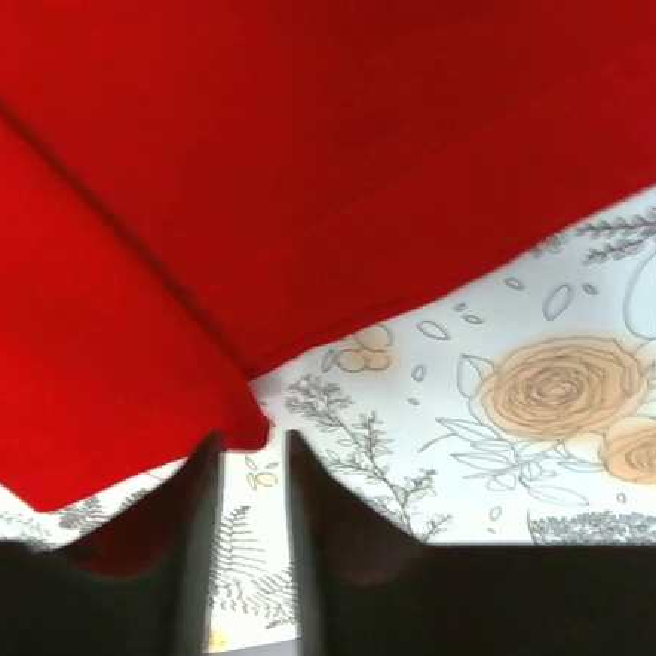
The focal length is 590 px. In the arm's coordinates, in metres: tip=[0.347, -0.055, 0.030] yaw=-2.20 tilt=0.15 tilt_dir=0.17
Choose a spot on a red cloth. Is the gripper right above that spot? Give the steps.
Red cloth: at (70, 215)
Where the gripper would land: (258, 392)
Gap right in the picture: about -0.043 m
Gap up in the picture: about 0.052 m
Picture right, in the arm's axes = (cos(yaw), sin(yaw)) = (cos(-2.20), sin(-2.20)) = (-0.589, -0.808)
Picture up, in the arm's axes = (-sin(yaw), cos(yaw)) = (0.808, -0.589)
Move = gap right * picture right + gap up * picture up = -0.043 * (-0.589, -0.808) + 0.052 * (0.808, -0.589) = (0.067, 0.004) m
Goal = tip + move = (0.347, -0.055) + (0.067, 0.004) = (0.414, -0.051) m
Length of the move = sqrt(0.067^2 + 0.004^2) = 0.067 m
Lined up (within 0.02 m)? 0.067 >= 0.02, so no
